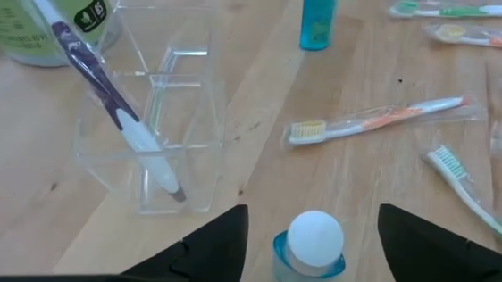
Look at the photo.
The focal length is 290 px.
Question: So how far away from us is the toothbrush near (445, 161) in this picture?
Answer: The depth is 229 millimetres.

Question: Where does the toothbrush near (445, 161) sit laterally compared with the fingertips?
Answer: Close to 117 millimetres right.

